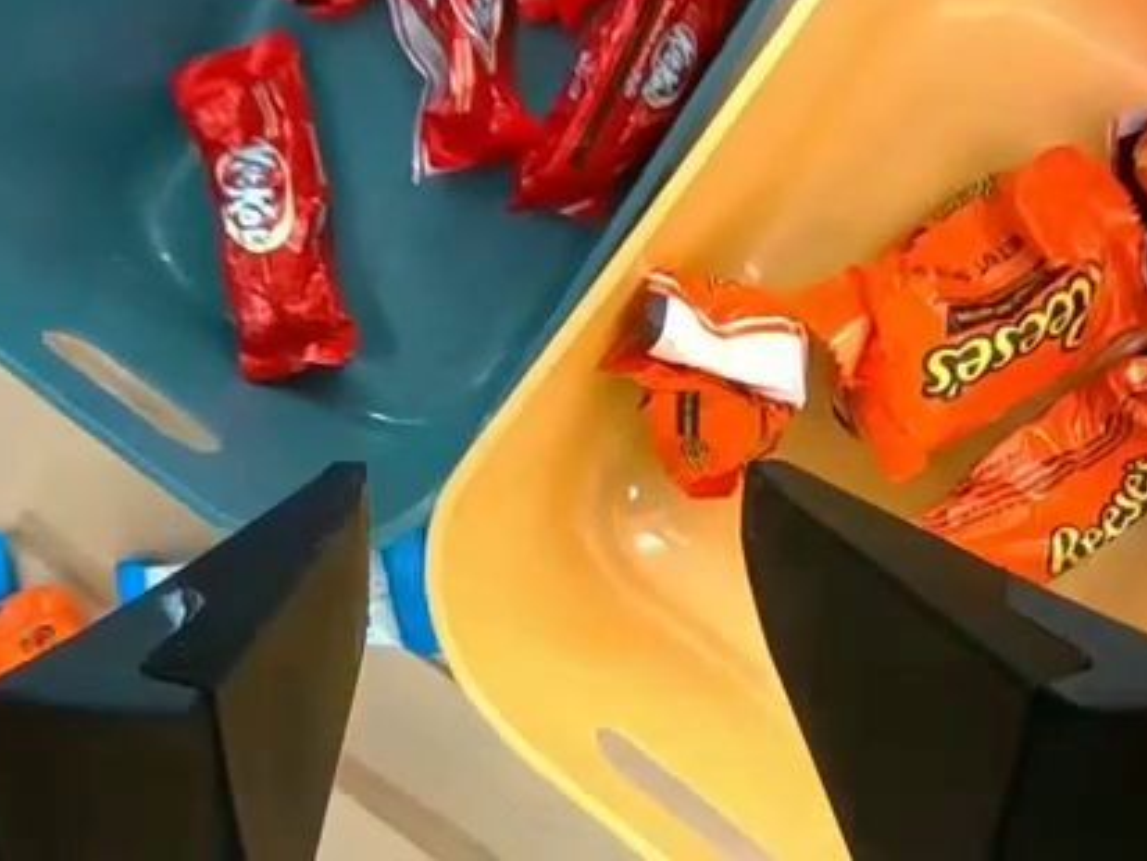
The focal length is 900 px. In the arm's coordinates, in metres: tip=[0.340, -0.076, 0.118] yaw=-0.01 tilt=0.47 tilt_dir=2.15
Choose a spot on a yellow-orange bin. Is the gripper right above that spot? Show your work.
Yellow-orange bin: at (529, 559)
Spot straight below the gripper: (657, 455)
Gap right in the image ≈ -0.027 m
Gap up in the image ≈ -0.022 m
Image right, in the arm's axes = (cos(yaw), sin(yaw)) = (cos(-0.01), sin(-0.01)) = (1.000, -0.010)
Image up, in the arm's axes = (-sin(yaw), cos(yaw)) = (0.010, 1.000)
Move = gap right · image right + gap up · image up = -0.027 · (1.000, -0.010) + (-0.022) · (0.010, 1.000) = (-0.027, -0.022) m
New position = tip + move = (0.340, -0.076) + (-0.027, -0.022) = (0.313, -0.098) m
Length of the move = √((-0.027)² + (-0.022)²) = 0.035 m
Lined up (within 0.02 m)? 0.035 ≥ 0.02, so no
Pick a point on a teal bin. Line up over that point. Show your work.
Teal bin: at (31, 170)
Spot straight below the gripper: (657, 455)
Gap right in the image ≈ -0.146 m
Gap up in the image ≈ 0.066 m
Image right, in the arm's axes = (cos(yaw), sin(yaw)) = (cos(-0.01), sin(-0.01)) = (1.000, -0.010)
Image up, in the arm's axes = (-sin(yaw), cos(yaw)) = (0.010, 1.000)
Move = gap right · image right + gap up · image up = -0.146 · (1.000, -0.010) + 0.066 · (0.010, 1.000) = (-0.145, 0.067) m
New position = tip + move = (0.340, -0.076) + (-0.145, 0.067) = (0.195, -0.009) m
Length of the move = √((-0.145)² + 0.067²) = 0.160 m
Lined up before the move (within 0.02 m)? 0.160 ≥ 0.02, so no
